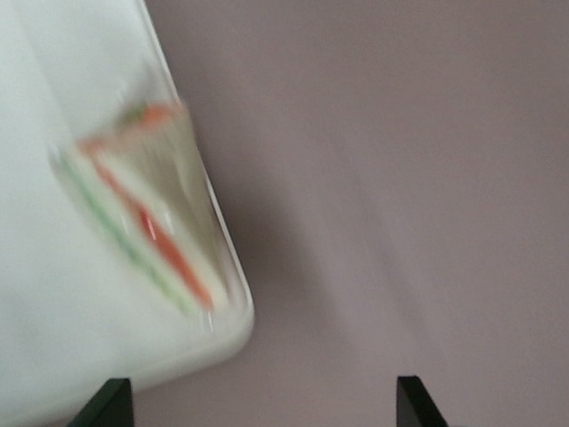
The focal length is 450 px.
Tell me the distance from the viewpoint to the point at [2, 128]. Use a full sentence.
In this image, the depth of the point at [2, 128] is roughly 320 mm.
Please report the distance between the lens and the point at [386, 309]. Use a full sentence.
The point at [386, 309] sits 325 mm from the camera.
How much is the distance from the point at [127, 78] to the point at [546, 239]? Use a full sentence.
The point at [127, 78] and the point at [546, 239] sit about 324 mm from each other.
Estimate the distance between the camera and the point at [127, 78]. Use a full sentence.
The photo places the point at [127, 78] at a depth of 320 mm.
Compare the depth of the point at [424, 414] and the point at [546, 239]; which is closer to the camera? Use a full sentence.
Comparing the point at [424, 414] with the point at [546, 239], the nearer to the camera is the point at [424, 414].
How far does the point at [115, 376] sit from the point at [557, 325]? Use a full sentence.
From the point at [557, 325] to the point at [115, 376] it is 328 mm.
Depth estimate for the point at [115, 376], please. Use a full sentence.
The photo places the point at [115, 376] at a depth of 322 mm.
does the camera sit more than 200 mm from the point at [557, 325]
yep
